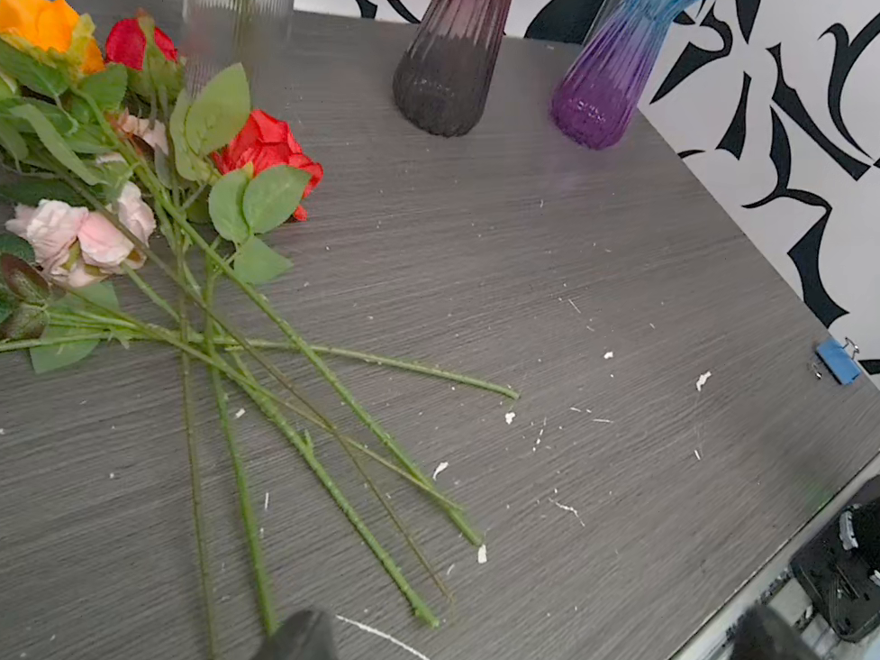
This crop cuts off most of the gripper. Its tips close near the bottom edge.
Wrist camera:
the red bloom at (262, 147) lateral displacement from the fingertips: left 19 centimeters
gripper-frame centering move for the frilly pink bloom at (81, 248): left 27 centimeters; down 5 centimeters
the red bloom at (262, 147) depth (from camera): 45 centimeters
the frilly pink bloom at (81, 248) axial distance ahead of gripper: 29 centimeters
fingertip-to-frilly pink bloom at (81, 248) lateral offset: left 27 centimeters
